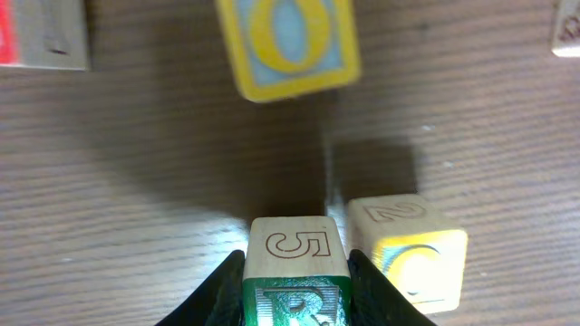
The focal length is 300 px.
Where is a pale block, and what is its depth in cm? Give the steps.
Location: (296, 275)
Edges: (244, 271), (348, 271)
Size in the image = 348 - 244 = 104 px
Real size ≈ 2.9 cm
Distance from the camera = focal length * real size / size in the image = 300 * 2.9 / 104 = 8.4 cm
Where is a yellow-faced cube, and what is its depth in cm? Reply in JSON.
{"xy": [413, 240], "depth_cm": 8.9}
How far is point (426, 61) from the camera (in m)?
0.104
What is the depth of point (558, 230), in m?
0.131
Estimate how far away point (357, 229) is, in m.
0.104
